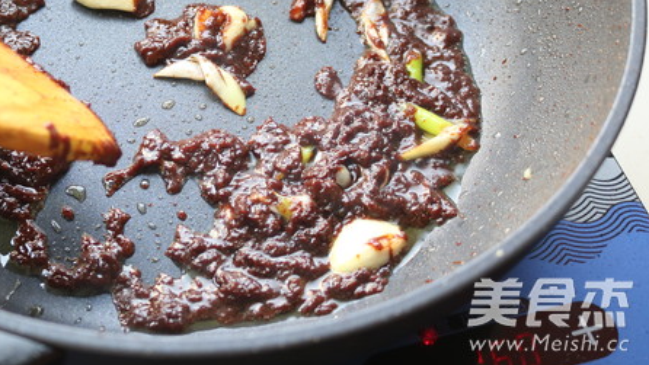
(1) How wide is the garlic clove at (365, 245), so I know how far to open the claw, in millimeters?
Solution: 17 mm
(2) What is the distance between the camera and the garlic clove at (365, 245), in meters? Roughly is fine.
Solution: 0.38 m
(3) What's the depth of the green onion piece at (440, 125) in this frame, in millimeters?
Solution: 410 mm
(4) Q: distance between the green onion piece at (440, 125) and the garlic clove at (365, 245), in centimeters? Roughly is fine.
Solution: 6 cm
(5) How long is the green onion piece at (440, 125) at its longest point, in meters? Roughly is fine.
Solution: 0.03 m
